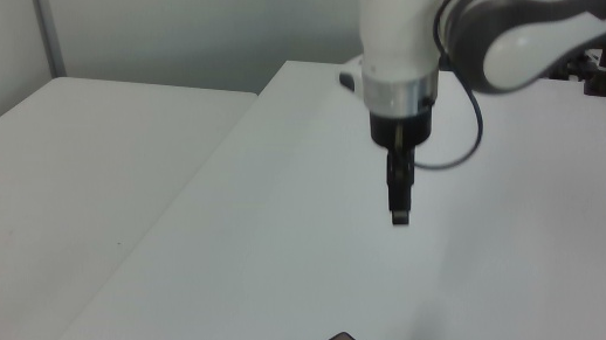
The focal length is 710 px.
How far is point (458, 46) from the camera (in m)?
0.72
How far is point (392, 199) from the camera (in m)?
0.90
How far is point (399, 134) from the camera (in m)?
0.87
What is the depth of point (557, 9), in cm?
68.7
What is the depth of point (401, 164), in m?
0.89
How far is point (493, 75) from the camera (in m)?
0.71
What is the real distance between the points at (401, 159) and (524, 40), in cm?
23.4
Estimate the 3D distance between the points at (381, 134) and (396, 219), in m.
0.12
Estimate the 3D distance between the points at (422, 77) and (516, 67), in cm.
12.6
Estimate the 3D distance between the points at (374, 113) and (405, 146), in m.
0.06
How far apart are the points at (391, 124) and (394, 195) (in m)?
0.09
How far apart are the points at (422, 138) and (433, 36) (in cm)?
13.3
